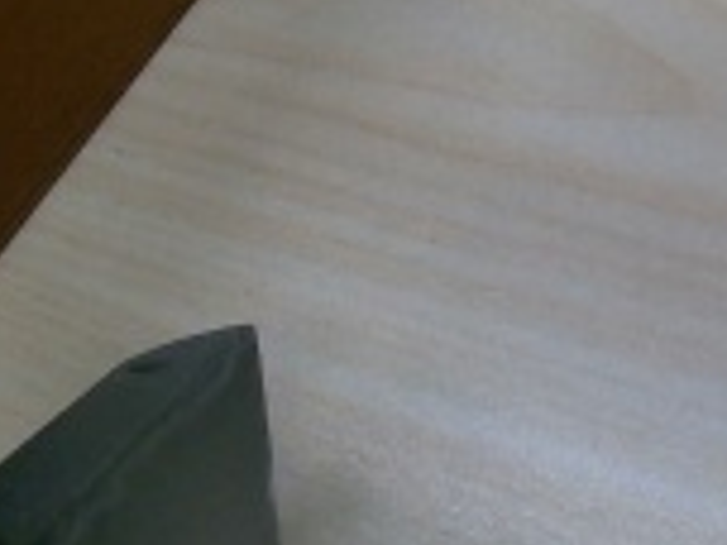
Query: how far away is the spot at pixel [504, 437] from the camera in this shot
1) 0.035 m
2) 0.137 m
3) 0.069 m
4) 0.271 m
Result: 2
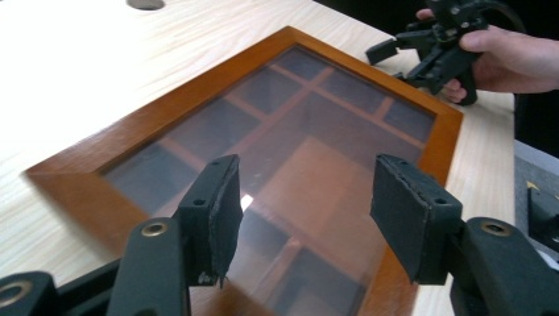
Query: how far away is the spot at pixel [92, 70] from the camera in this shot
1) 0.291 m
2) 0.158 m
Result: 1
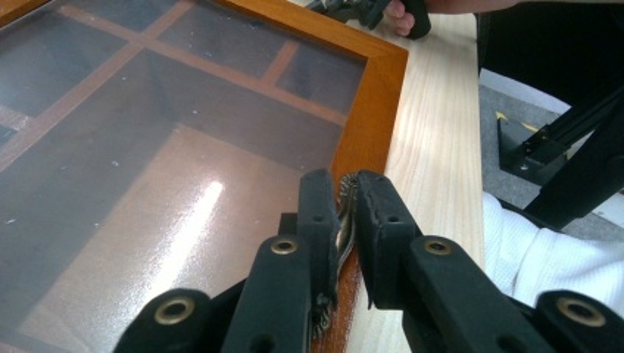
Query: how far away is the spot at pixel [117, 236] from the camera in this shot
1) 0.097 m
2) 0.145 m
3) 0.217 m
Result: 2
